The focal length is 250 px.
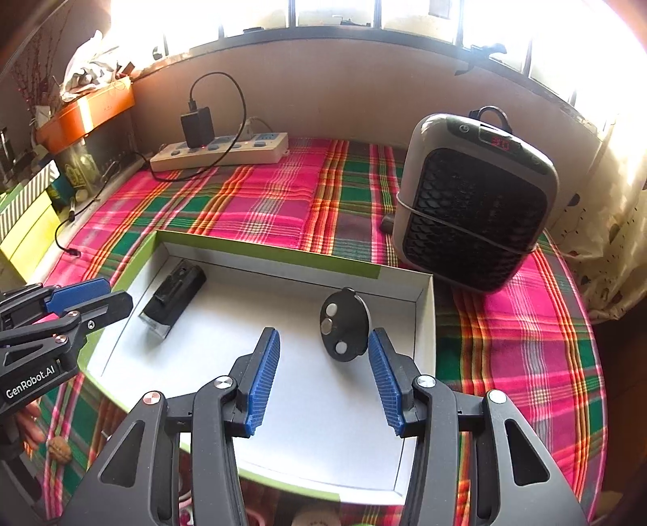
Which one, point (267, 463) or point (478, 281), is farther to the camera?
point (478, 281)

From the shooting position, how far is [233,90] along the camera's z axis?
346mm

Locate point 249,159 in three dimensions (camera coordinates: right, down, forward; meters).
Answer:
(-0.107, -0.166, 0.333)

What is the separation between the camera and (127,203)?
0.967ft

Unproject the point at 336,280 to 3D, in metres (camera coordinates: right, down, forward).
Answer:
(0.011, 0.007, 0.188)

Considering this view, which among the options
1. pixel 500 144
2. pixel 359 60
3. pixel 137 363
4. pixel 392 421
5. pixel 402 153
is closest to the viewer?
pixel 392 421

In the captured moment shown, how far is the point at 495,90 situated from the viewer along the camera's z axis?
25.6cm

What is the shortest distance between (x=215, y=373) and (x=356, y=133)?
0.42m

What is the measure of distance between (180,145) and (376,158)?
351mm

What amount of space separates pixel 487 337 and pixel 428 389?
136 millimetres

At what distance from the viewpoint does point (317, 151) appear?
368 millimetres

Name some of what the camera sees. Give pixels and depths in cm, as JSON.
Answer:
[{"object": "round black disc", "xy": [344, 329], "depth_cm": 15.1}, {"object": "rounded grey heater", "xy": [473, 202], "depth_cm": 13.7}]

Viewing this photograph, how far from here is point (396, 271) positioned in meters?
0.17

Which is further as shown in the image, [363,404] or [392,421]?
[363,404]

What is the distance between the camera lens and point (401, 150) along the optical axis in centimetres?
38.3

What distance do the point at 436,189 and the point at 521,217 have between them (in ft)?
0.21

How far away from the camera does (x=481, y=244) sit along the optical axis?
15.0 cm

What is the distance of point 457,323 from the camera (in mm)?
173
